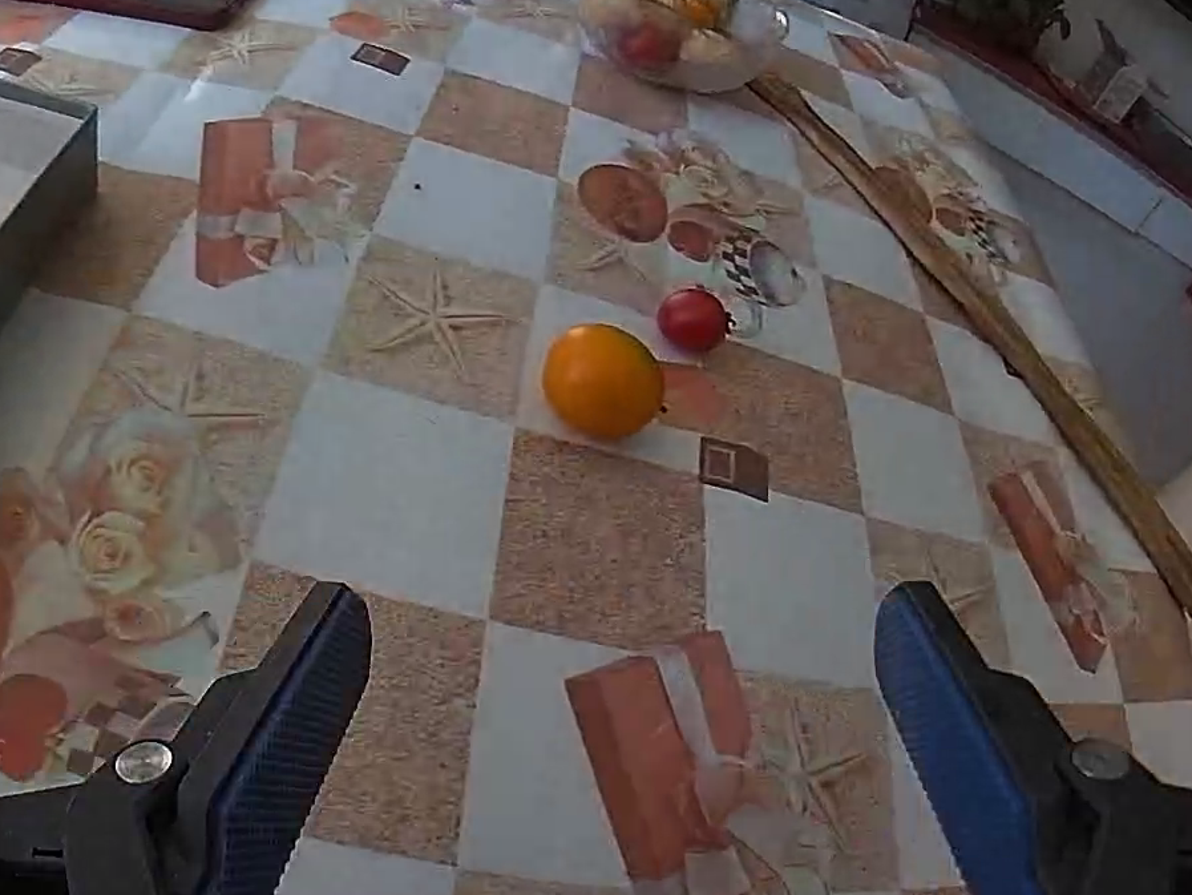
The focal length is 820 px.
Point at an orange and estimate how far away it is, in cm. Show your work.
Location: (599, 371)
Edge pixels: (559, 338), (647, 425)
Size in pixels = sqrt((647 - 559)^2 + (425 - 338)^2) = 124 px
Actual size: about 3.7 cm
Depth = focal length * actual size / size in pixels = 820 * 3.7 / 124 = 24.5 cm
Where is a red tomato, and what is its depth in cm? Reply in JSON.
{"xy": [695, 323], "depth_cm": 28.6}
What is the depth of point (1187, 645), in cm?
29.2
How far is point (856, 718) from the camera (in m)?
0.225
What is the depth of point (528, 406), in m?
0.255
